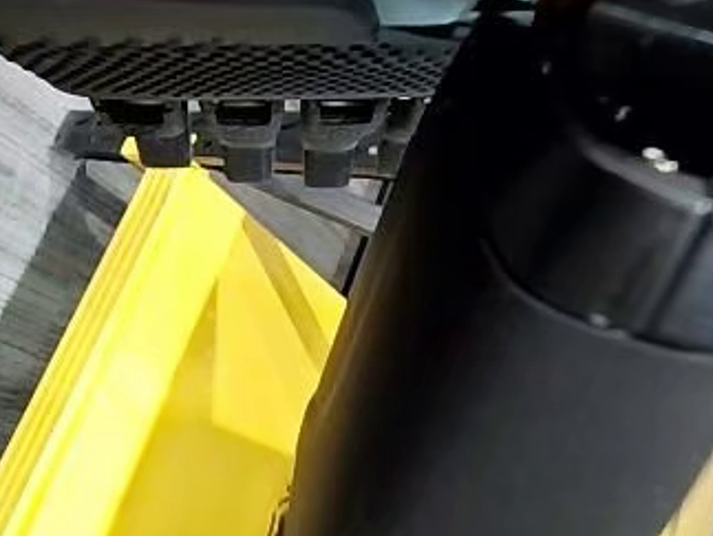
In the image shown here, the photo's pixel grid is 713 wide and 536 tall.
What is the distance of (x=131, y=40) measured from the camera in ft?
0.233

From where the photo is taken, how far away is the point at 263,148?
153 millimetres

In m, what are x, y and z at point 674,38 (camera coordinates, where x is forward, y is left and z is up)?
(0.059, -0.027, 0.020)

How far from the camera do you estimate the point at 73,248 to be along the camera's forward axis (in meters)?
0.690

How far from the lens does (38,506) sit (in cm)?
47.2

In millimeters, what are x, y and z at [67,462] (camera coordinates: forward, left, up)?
(483, 214, -144)

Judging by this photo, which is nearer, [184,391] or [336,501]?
[336,501]

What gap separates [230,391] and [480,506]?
59.1 centimetres

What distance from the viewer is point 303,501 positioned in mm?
74

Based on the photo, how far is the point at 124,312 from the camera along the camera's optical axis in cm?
50.8

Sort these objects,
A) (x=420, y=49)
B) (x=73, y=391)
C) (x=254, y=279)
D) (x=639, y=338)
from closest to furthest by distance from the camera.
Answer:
1. (x=639, y=338)
2. (x=420, y=49)
3. (x=73, y=391)
4. (x=254, y=279)

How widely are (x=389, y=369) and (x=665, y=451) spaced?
0.080 ft

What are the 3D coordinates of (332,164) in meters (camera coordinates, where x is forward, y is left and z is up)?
(0.151, 0.006, 0.024)

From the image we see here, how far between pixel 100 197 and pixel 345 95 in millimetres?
654

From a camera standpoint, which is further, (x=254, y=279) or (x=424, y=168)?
(x=254, y=279)

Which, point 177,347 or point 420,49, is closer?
point 420,49

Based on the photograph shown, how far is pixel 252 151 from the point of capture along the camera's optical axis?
153mm

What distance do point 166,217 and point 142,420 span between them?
168 mm

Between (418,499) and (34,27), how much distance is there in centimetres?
6.0

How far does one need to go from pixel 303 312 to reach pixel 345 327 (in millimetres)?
629

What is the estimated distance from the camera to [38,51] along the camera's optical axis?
0.079m

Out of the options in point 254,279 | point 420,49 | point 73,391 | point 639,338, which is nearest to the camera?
point 639,338

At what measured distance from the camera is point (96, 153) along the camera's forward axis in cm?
59.9
